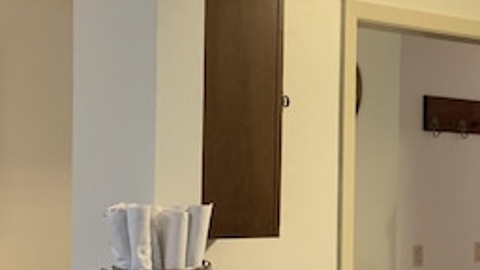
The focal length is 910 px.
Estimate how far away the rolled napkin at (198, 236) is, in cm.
193.4
